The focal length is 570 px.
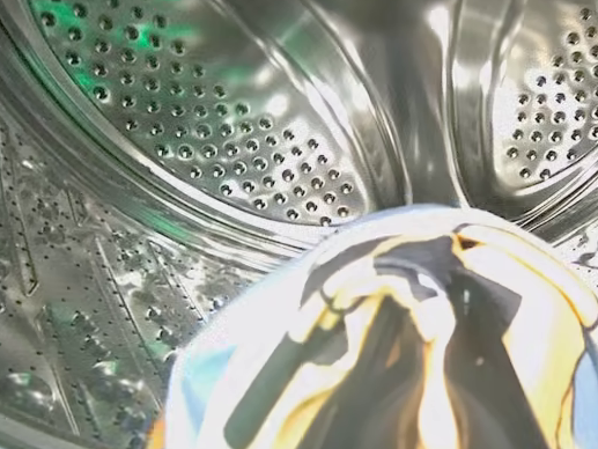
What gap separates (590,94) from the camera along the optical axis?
377 millimetres

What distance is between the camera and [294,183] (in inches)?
17.82

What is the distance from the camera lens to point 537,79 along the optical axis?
375 mm

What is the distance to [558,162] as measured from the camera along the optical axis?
1.333 ft

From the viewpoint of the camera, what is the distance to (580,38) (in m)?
0.358
